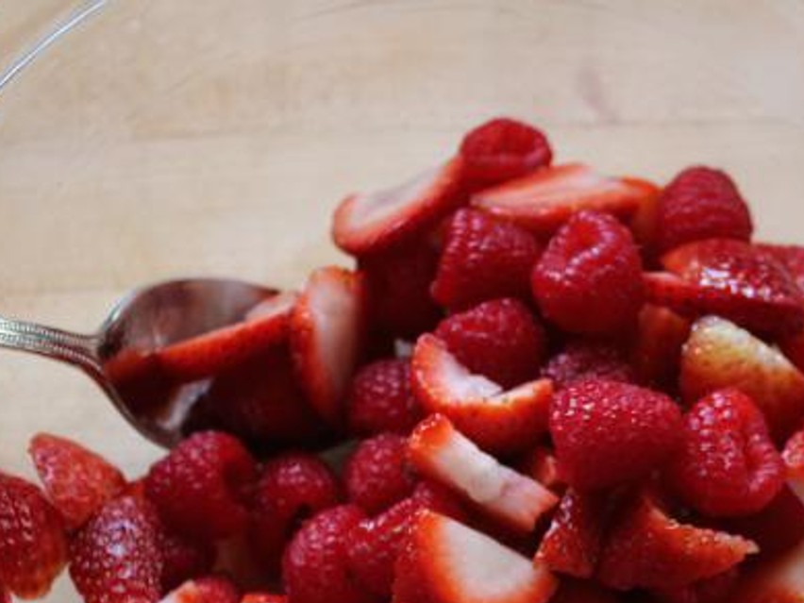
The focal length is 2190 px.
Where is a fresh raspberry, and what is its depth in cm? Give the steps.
Pixel: (611, 432)
Edge pixels: (550, 435), (682, 427)
Size in pixels = sqrt((682 - 550)^2 + (435 - 427)^2) = 132 px
Actual size: about 2.3 cm
Distance = focal length * actual size / size in pixels = 2190 * 2.3 / 132 = 38.2 cm
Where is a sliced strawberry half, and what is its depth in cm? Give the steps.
Pixel: (561, 197)
Edge pixels: (471, 204), (650, 191)
Size in pixels = sqrt((650 - 471)^2 + (204 - 191)^2) = 179 px
Actual size: about 3.5 cm
Distance = focal length * actual size / size in pixels = 2190 * 3.5 / 179 = 42.8 cm
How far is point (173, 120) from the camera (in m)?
0.457
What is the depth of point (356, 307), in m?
0.424
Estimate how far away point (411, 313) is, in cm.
43.0
